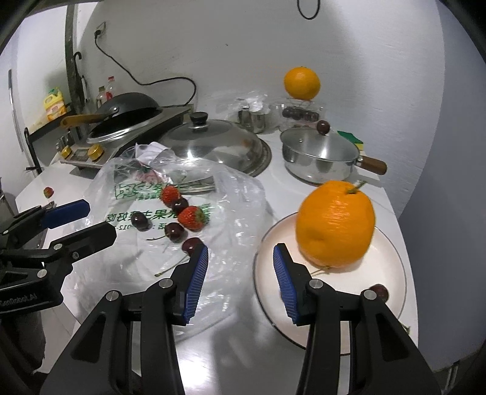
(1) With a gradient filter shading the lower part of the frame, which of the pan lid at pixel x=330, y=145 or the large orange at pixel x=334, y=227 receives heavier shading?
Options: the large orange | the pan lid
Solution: the large orange
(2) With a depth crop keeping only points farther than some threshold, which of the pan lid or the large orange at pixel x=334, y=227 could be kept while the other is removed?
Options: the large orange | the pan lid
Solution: the pan lid
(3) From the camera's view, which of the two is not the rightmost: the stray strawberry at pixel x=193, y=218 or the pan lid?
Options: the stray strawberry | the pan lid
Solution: the stray strawberry
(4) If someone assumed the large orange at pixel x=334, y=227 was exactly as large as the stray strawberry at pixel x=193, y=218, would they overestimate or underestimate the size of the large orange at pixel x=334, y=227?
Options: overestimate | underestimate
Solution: underestimate
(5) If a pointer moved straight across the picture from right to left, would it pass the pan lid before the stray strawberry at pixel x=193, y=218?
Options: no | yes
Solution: yes
